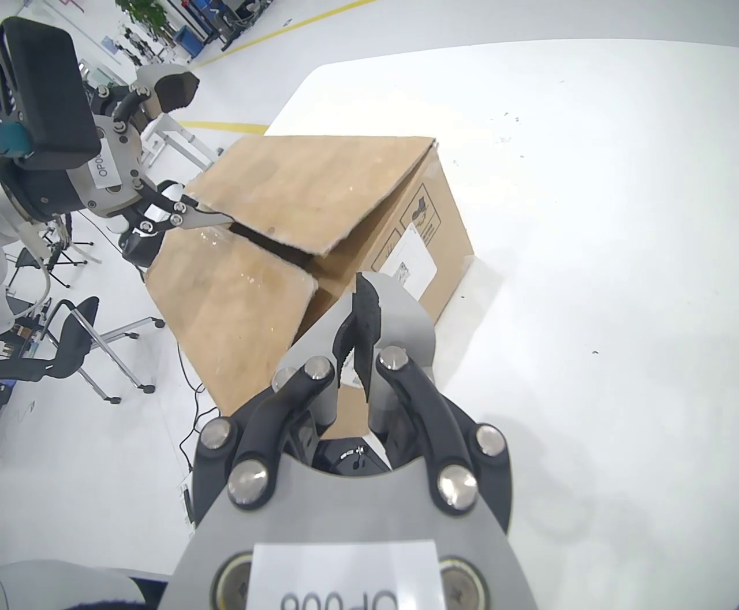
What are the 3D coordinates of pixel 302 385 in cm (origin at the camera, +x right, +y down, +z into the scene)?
(-1.6, 2.6, 7.9)

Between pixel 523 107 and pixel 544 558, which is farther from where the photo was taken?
pixel 523 107

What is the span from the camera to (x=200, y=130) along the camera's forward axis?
318.0 cm

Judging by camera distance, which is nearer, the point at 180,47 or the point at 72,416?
the point at 72,416

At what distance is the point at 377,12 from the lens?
79.13 inches

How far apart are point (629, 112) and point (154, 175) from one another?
14.424ft

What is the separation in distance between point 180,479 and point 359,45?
293.7cm

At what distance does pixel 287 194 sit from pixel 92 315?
192.1 centimetres

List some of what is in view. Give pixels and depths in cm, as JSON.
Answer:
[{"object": "cardboard box", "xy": [429, 224], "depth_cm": 22.7}]

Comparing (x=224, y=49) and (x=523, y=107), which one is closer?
(x=523, y=107)

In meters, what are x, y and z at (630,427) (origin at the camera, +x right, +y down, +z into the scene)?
(0.214, 0.103, 0.195)

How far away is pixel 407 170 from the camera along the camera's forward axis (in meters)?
0.196

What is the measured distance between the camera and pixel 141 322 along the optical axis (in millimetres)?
1779

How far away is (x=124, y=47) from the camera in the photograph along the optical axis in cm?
474.3

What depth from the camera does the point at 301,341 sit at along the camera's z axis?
0.098 m

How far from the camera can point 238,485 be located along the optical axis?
54mm

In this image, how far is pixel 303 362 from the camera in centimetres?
9.0

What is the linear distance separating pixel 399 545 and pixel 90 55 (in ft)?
26.621
